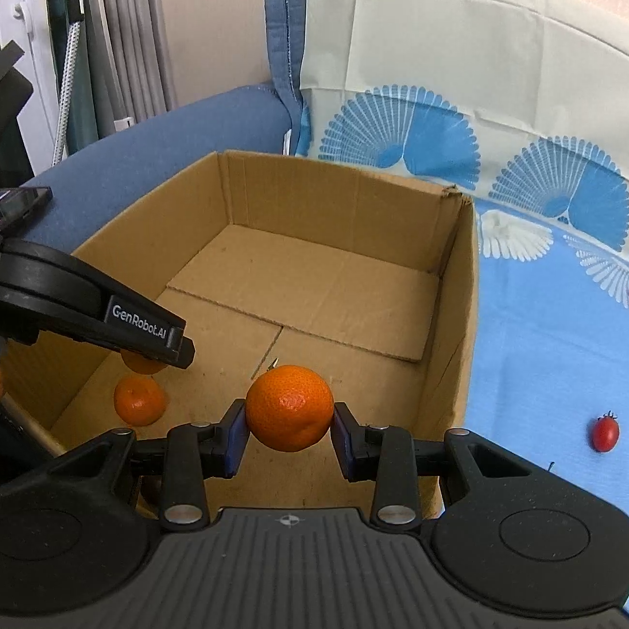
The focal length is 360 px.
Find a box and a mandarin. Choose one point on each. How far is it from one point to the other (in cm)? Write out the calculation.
Box: pixel (346, 274), depth ≈ 37.4 cm
Mandarin: pixel (290, 402), depth ≈ 12.4 cm
Gap in the image plane ≈ 9.9 cm
Depth gap = 37.4 − 12.4 = 25.0 cm
Distance = √(gap in the image plane² + depth gap²) = √(9.9² + 25.0²) = 26.9 cm
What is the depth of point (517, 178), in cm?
46.1
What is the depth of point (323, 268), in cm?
38.2
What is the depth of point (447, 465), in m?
0.082
